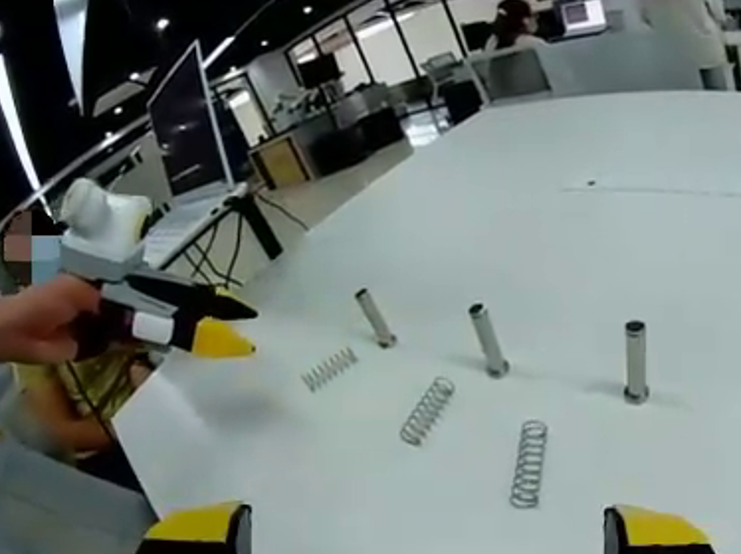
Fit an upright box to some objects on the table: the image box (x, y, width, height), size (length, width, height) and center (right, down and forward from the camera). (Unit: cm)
- metal cylinder pin: [624, 321, 26, 83]; [1.4, 0.6, 5.7]; [15.2, 4.8, 20.0] cm

